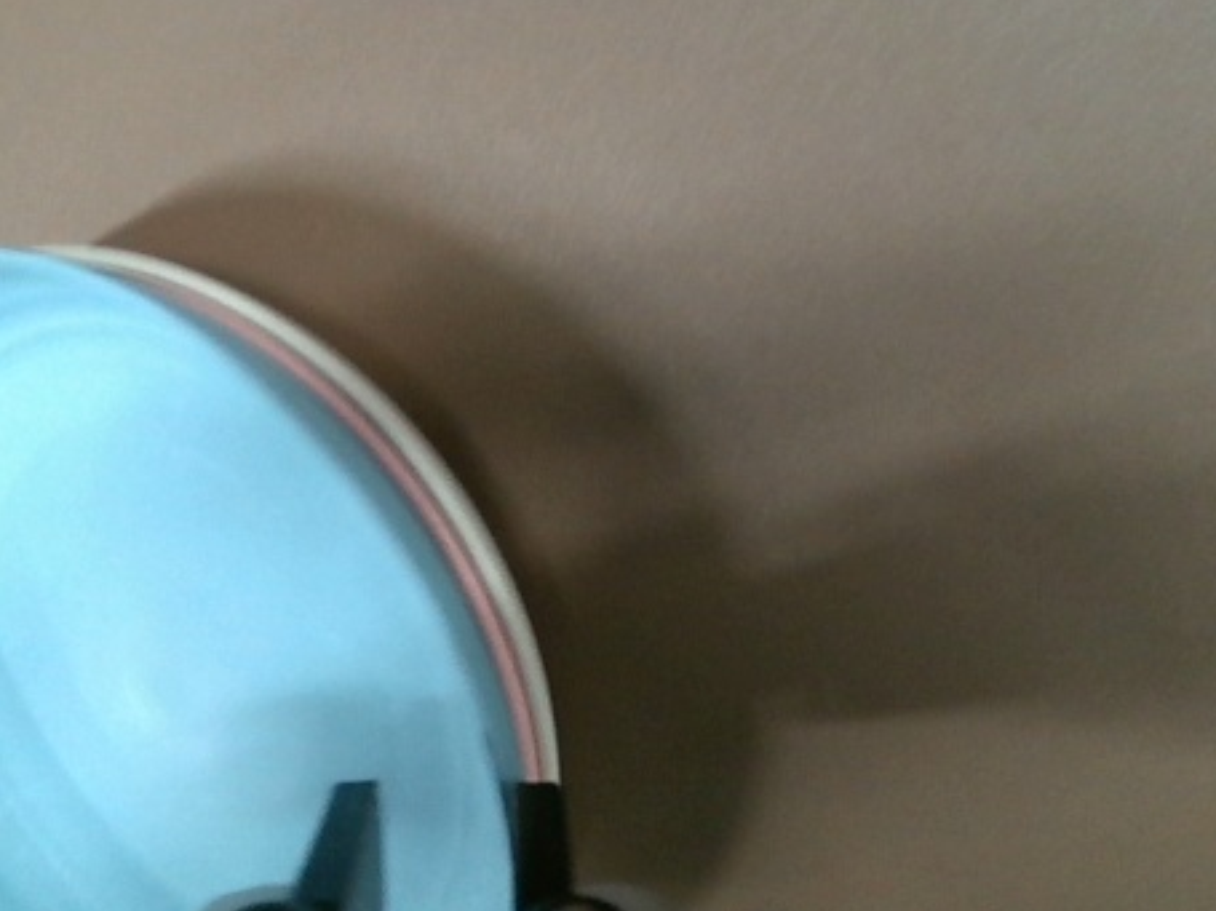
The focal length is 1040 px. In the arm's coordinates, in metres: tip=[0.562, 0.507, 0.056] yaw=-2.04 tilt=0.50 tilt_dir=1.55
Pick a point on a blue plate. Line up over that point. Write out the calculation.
Blue plate: pixel (137, 581)
Spot straight below the gripper: (568, 683)
Offset right in the image ≈ -0.090 m
Offset up in the image ≈ 0.015 m
Image right, in the arm's axes = (cos(yaw), sin(yaw)) = (cos(-2.04), sin(-2.04)) = (-0.452, -0.892)
Image up, in the arm's axes = (-sin(yaw), cos(yaw)) = (0.892, -0.452)
Move = offset right × image right + offset up × image up = -0.090 × (-0.452, -0.892) + 0.015 × (0.892, -0.452) = (0.054, 0.074) m
New position = tip + move = (0.562, 0.507) + (0.054, 0.074) = (0.616, 0.581) m
Distance to move = √(0.054² + 0.074²) = 0.092 m
Lined up before moving (within 0.02 m)? 0.092 ≥ 0.02, so no
